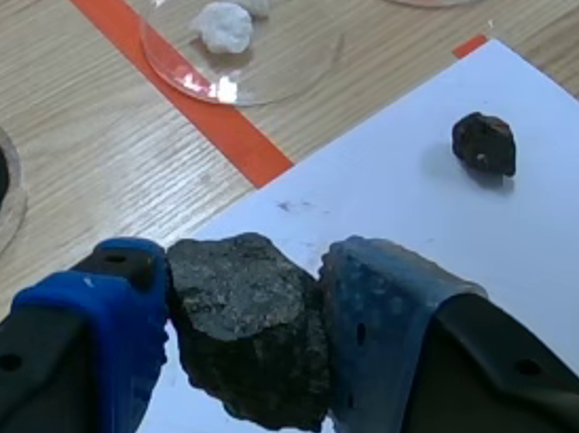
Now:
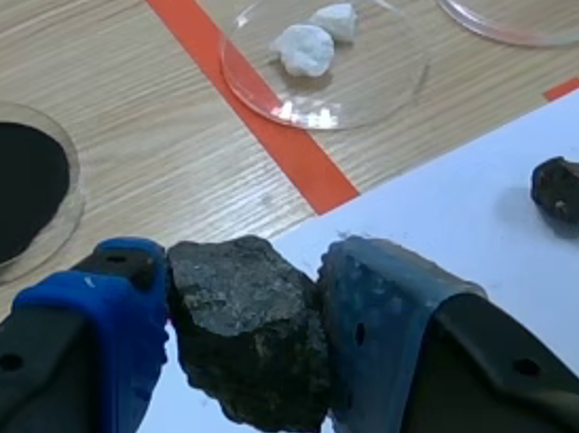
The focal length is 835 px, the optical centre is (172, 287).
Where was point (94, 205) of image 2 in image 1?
[37, 200]
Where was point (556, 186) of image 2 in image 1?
[476, 140]
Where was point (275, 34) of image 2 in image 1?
[193, 14]
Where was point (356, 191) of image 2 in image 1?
[289, 162]
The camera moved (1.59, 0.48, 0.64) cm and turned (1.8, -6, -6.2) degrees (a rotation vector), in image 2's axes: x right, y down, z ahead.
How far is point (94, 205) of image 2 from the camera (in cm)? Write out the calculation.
Match in image 1: (37, 200)
Lens distortion: small
Corrected for the turn = (37, 200) rotated by (-1.8, 6, 6.2) degrees = (134, 218)
Shift in x = 134 - 94 = 40 px
Pixels from centre = 134 - 172 = -38 px
Depth = (focal length · move right - pixels from centre · move ahead) / shift = (835 · 1.59 - (-38) · 0.64) / 40 = (1327.65 - (-24.32)) / 40 = 1351.97 / 40 = 33.8 cm
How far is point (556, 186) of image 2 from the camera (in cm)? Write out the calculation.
Match in image 1: (476, 140)
Lens distortion: small
Corrected for the turn = (476, 140) rotated by (-1.8, 6, 6.2) degrees = (591, 201)
Shift in x = 591 - 556 = 35 px
Pixels from centre = 591 - 172 = 419 px
Depth = (focal length · move right - pixels from centre · move ahead) / shift = (835 · 1.59 - 419 · 0.64) / 35 = (1327.65 - 268.16) / 35 = 1059.49 / 35 = 30.3 cm
